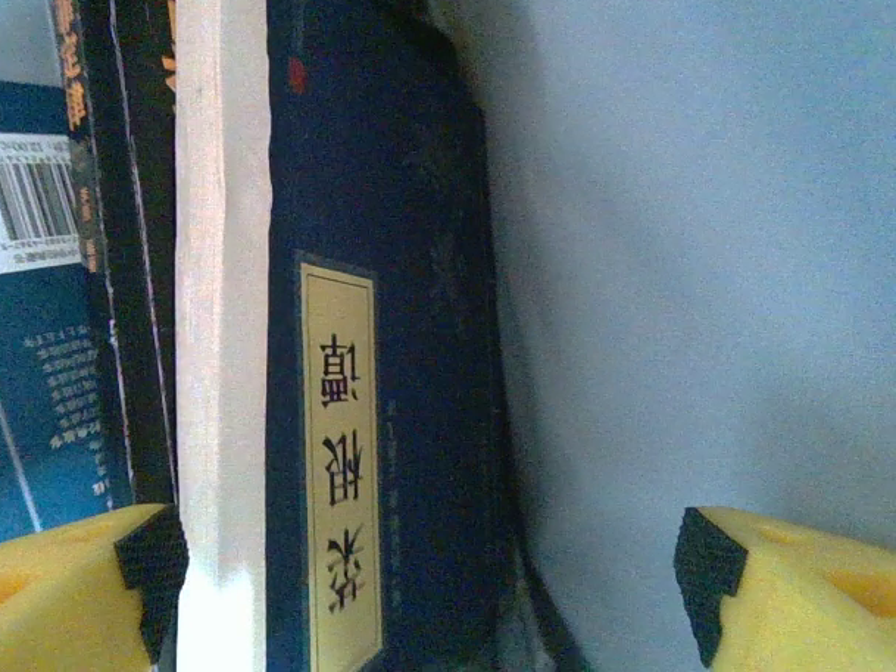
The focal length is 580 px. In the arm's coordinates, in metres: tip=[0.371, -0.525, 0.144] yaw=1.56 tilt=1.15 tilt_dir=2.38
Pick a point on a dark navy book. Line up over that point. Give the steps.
Dark navy book: pixel (396, 259)
Where the gripper would land: (299, 527)
Offset right in the image: about 0.027 m
Offset up in the image: about 0.063 m
Image right, in the arm's axes = (cos(yaw), sin(yaw)) = (cos(1.56), sin(1.56)) = (0.011, 1.000)
Image up, in the arm's axes = (-sin(yaw), cos(yaw)) = (-1.000, 0.011)
Move = offset right * image right + offset up * image up = 0.027 * (0.011, 1.000) + 0.063 * (-1.000, 0.011) = (-0.063, 0.028) m
Goal = tip + move = (0.371, -0.525) + (-0.063, 0.028) = (0.308, -0.497) m
Length of the move = sqrt((-0.063)^2 + 0.028^2) = 0.069 m
Lined up to begin with (within 0.02 m)? 0.069 >= 0.02, so no
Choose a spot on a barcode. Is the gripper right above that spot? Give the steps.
Barcode: pixel (33, 202)
Where the gripper would land: (299, 527)
Offset right in the image: about -0.034 m
Offset up in the image: about 0.070 m
Image right, in the arm's axes = (cos(yaw), sin(yaw)) = (cos(1.56), sin(1.56)) = (0.011, 1.000)
Image up, in the arm's axes = (-sin(yaw), cos(yaw)) = (-1.000, 0.011)
Move = offset right * image right + offset up * image up = -0.034 * (0.011, 1.000) + 0.070 * (-1.000, 0.011) = (-0.070, -0.033) m
Goal = tip + move = (0.371, -0.525) + (-0.070, -0.033) = (0.301, -0.558) m
Length of the move = sqrt((-0.070)^2 + (-0.033)^2) = 0.077 m
Lined up (within 0.02 m)? 0.077 >= 0.02, so no
